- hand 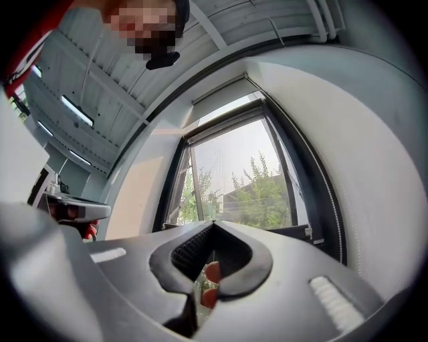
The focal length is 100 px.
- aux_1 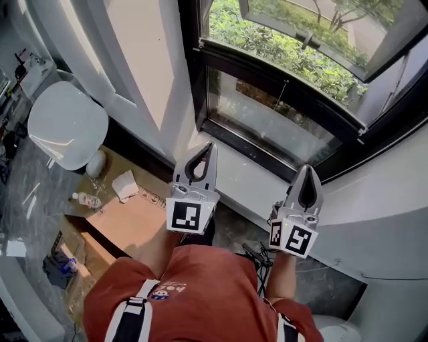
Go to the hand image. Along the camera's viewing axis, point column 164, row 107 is 141.9 cm out.
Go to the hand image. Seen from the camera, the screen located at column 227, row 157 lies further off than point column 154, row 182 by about 19.0 cm.
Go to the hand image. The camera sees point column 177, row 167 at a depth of 70.4 cm.
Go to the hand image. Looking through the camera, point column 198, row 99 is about 110.6 cm away.
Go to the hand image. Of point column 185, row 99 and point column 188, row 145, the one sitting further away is point column 185, row 99.
